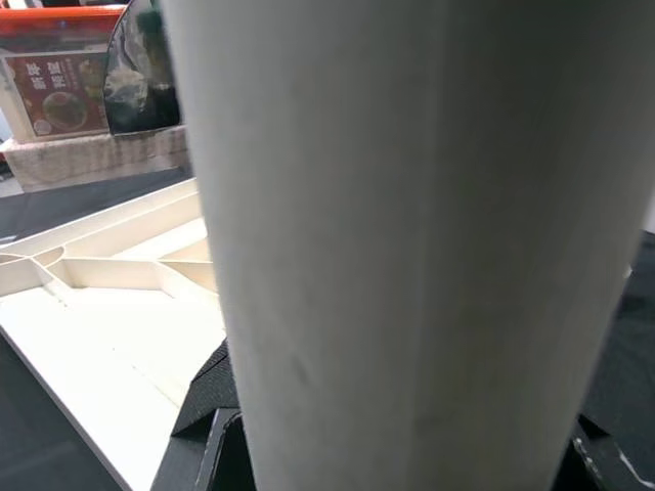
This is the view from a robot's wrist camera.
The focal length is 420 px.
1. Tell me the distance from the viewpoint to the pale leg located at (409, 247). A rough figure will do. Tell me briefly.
About 45 millimetres from the camera.
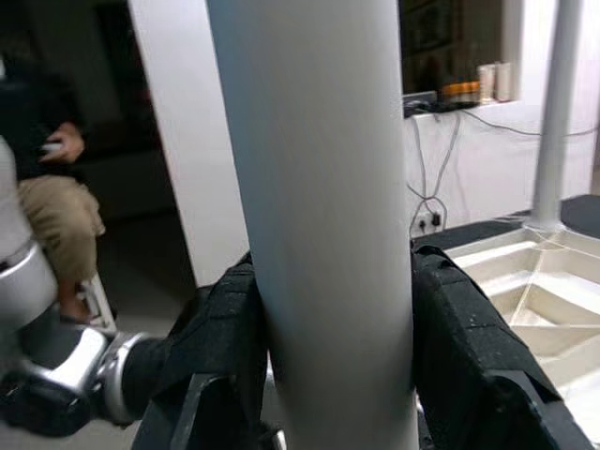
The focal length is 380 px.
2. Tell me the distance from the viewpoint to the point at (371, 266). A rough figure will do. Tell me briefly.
About 69 millimetres from the camera.
